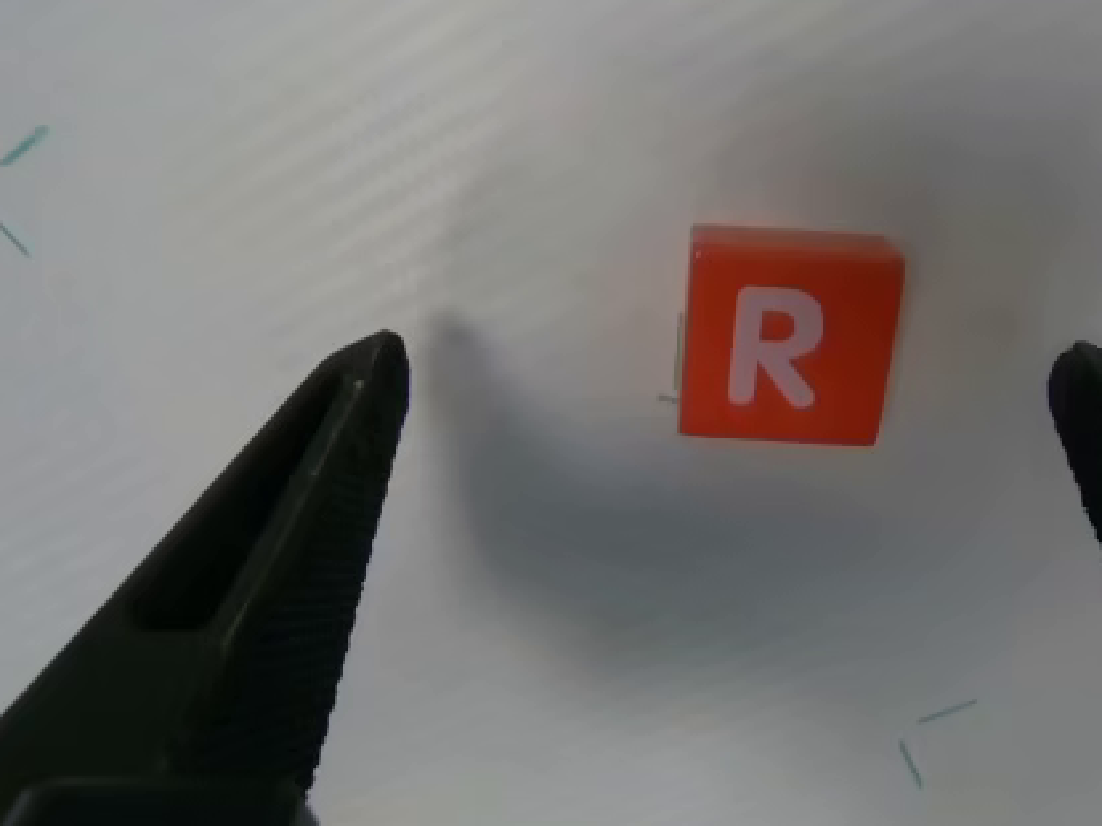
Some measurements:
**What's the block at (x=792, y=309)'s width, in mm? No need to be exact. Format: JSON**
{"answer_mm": 29}

